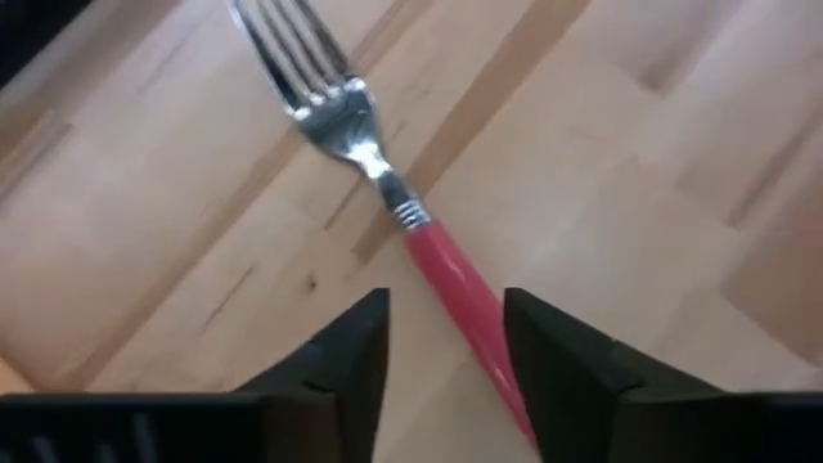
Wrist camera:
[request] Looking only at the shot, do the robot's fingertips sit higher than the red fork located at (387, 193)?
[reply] No.
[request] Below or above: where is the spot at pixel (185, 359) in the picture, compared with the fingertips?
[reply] Below.
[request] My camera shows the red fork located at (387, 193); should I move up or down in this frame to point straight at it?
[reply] Up.
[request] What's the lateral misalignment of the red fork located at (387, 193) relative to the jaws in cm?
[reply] 1.9 centimetres to the left.
